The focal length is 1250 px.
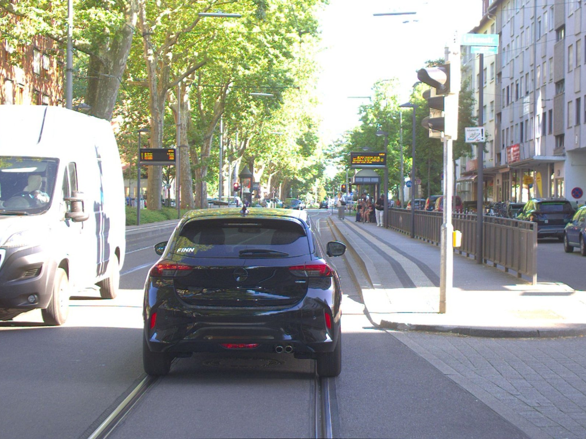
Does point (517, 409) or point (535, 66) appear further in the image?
point (535, 66)

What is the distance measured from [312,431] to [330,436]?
136mm

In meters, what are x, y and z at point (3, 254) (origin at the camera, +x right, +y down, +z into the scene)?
(-3.24, 0.39, 14.02)

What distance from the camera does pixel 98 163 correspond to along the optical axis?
16.7m

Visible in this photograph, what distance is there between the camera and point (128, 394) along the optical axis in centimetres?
988

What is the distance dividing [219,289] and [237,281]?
172 mm

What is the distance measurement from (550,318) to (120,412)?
8150 millimetres

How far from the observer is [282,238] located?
10321 mm

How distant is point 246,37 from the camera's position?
3014 inches

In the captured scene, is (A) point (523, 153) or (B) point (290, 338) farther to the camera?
(A) point (523, 153)

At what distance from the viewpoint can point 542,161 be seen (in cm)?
6783

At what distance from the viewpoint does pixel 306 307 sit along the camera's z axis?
394 inches

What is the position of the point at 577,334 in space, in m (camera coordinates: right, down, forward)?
(3.08, 1.25, 13.63)

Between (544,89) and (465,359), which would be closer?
(465,359)

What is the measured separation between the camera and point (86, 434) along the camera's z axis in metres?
8.06

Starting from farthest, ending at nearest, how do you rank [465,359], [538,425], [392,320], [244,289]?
[392,320] → [465,359] → [244,289] → [538,425]

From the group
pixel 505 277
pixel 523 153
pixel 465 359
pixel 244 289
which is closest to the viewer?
pixel 244 289

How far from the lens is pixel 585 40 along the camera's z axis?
201ft

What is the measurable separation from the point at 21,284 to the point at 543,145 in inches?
2436

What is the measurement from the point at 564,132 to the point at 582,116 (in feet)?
15.1

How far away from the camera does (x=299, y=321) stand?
995cm

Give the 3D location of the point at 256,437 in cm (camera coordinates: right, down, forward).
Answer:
(-23, 140, 813)

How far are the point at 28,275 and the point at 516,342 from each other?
17.9 feet
